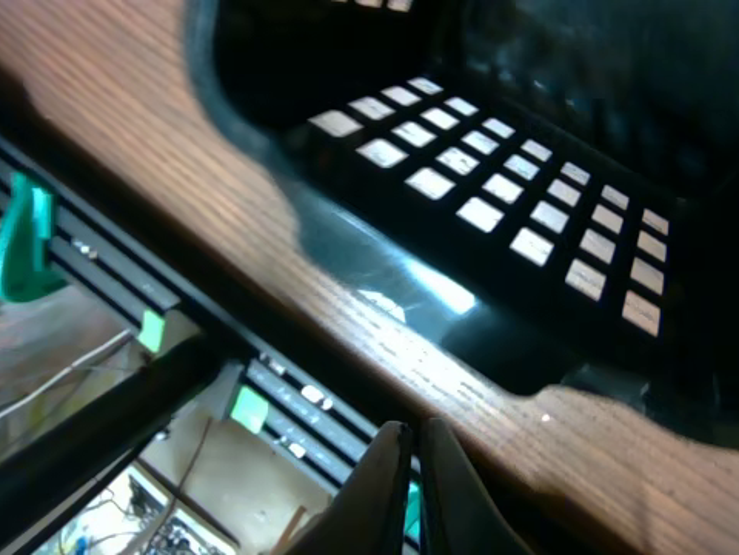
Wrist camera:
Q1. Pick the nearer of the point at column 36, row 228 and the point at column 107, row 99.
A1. point at column 107, row 99

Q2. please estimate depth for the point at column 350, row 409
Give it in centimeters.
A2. 23

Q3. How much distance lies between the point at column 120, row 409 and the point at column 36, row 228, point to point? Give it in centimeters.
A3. 13

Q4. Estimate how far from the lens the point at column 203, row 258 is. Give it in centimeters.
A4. 25

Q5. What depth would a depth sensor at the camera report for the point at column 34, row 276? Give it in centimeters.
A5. 30

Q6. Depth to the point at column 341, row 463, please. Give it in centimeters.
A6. 25

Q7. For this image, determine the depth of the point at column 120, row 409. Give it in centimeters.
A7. 22

